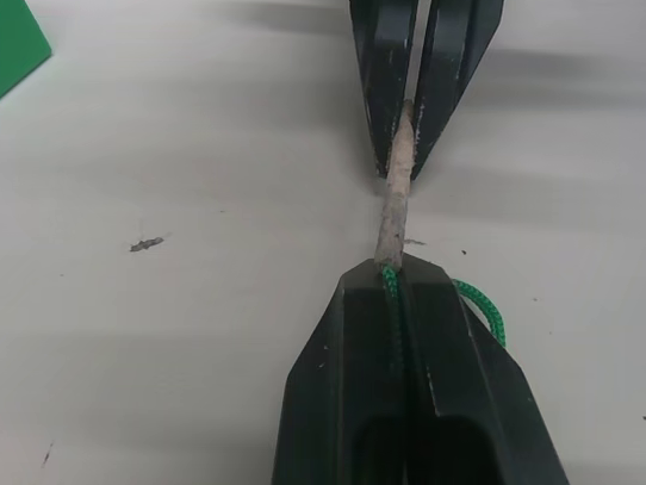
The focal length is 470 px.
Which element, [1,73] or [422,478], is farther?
[1,73]

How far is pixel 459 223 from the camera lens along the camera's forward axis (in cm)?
11.6

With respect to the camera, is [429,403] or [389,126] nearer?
[429,403]

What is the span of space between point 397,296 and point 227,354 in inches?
1.69

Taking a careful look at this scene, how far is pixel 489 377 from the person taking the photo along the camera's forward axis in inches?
2.47

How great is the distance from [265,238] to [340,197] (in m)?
0.022

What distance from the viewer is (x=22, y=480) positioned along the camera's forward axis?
3.51 inches

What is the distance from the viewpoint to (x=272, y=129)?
0.133 meters

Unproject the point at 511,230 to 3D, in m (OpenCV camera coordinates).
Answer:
(0.047, -0.003, 0.115)

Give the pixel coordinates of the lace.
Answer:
(395, 198)

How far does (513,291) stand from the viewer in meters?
0.105

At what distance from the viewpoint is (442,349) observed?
0.063 m

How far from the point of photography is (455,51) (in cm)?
10.7

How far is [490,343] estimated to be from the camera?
6.8 centimetres

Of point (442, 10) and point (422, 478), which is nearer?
point (422, 478)

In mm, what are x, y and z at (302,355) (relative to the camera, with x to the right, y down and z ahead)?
(-3, 17, 70)

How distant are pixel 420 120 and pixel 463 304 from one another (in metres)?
0.056

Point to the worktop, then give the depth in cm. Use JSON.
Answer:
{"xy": [178, 339], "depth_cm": 10.3}

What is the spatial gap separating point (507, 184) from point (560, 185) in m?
0.015
